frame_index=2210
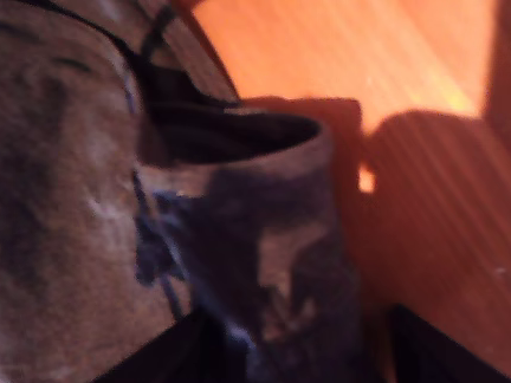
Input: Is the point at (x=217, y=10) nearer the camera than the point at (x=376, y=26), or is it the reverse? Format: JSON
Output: {"value": "point at (x=376, y=26)"}
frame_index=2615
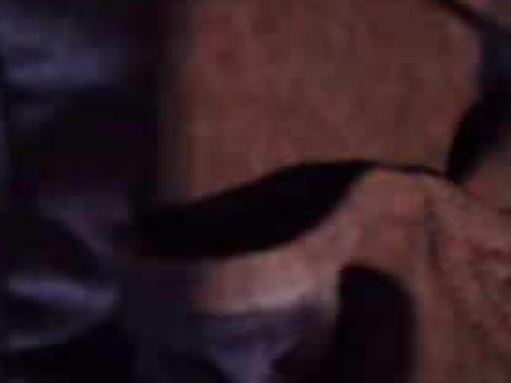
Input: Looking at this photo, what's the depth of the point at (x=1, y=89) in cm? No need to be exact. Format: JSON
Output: {"value_cm": 12}
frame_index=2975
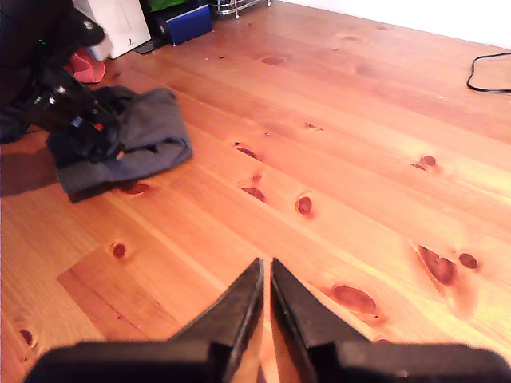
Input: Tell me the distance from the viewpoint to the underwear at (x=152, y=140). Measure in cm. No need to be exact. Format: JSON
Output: {"value_cm": 42}
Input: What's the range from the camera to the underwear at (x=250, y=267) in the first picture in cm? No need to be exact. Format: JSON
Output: {"value_cm": 10}
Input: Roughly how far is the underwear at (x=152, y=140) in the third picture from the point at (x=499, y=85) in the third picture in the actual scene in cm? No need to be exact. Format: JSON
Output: {"value_cm": 46}
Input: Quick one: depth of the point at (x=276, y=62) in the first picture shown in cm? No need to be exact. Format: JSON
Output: {"value_cm": 13}
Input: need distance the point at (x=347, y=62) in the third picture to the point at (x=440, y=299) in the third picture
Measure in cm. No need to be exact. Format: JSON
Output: {"value_cm": 41}
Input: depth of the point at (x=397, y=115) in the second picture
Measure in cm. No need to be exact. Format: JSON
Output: {"value_cm": 13}
